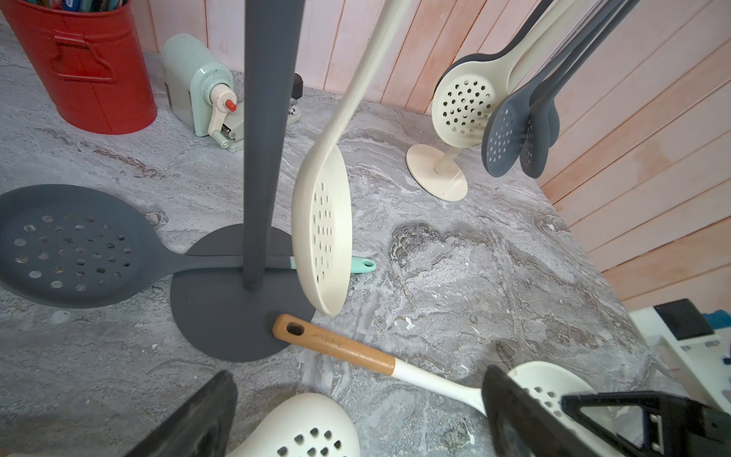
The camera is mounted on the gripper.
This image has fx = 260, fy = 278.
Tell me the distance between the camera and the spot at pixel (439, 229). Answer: The camera sees the spot at pixel (439, 229) at a depth of 0.419 metres.
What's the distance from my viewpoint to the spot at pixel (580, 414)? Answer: The distance from the camera to the spot at pixel (580, 414) is 0.268 metres.
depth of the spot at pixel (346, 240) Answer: From the lens, the spot at pixel (346, 240) is about 0.190 metres away.
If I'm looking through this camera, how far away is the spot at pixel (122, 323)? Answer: The depth of the spot at pixel (122, 323) is 0.204 metres.
